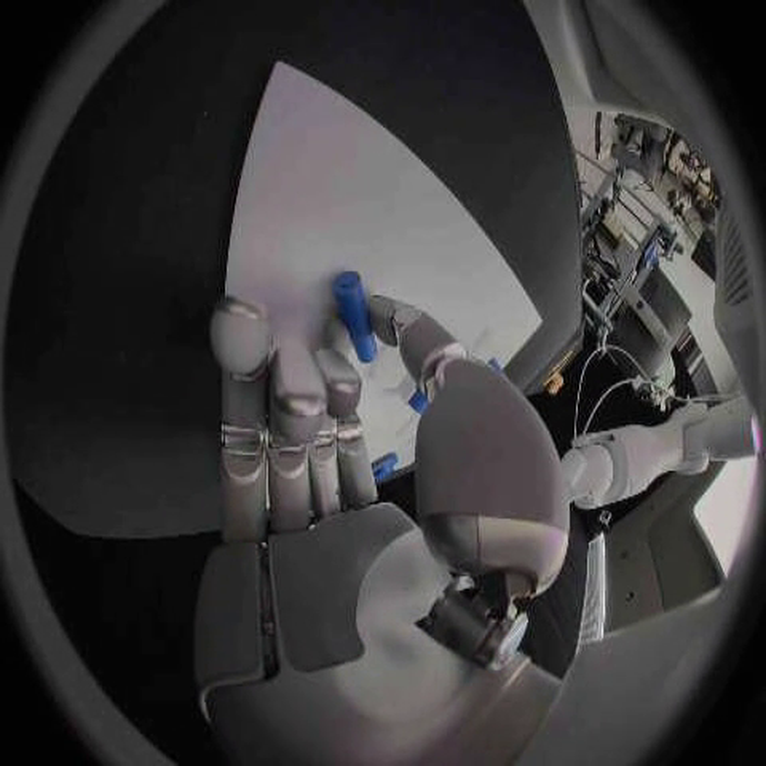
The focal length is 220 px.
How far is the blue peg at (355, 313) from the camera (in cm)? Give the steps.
Real size ≈ 5.2 cm
Opposite edges: (343, 273), (369, 361)
Apparent size = √((369 - 343)² + (361 - 273)²) = 92 px
Depth = focal length × real size / apparent size = 220 × 5.2 / 92 = 12.4 cm
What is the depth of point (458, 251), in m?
0.126
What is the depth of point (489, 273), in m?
0.153
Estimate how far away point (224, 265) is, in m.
0.079
